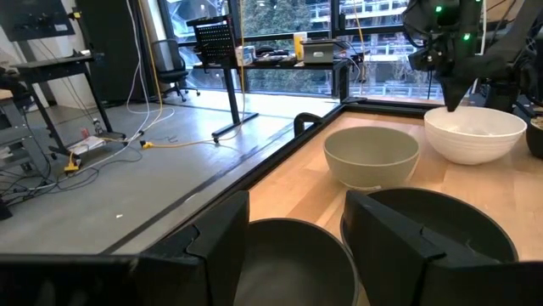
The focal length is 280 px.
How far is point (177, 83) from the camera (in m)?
4.375
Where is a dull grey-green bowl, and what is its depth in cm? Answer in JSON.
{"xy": [370, 152], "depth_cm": 50.8}
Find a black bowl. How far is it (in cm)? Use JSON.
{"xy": [299, 271], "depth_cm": 29.5}
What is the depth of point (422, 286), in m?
0.060
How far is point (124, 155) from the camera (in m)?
2.770
